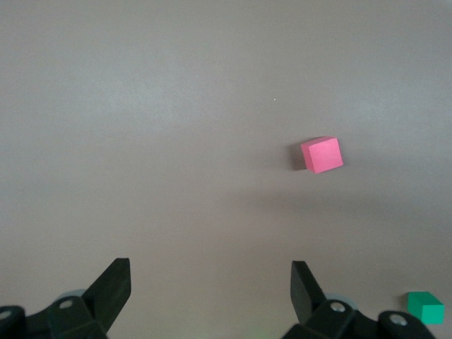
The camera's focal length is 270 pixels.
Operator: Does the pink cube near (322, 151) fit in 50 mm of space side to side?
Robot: no
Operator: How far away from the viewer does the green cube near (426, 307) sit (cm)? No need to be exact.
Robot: 63 cm
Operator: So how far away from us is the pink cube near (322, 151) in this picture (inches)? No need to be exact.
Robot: 22 in
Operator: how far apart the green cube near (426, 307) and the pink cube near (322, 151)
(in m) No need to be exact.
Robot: 0.45 m
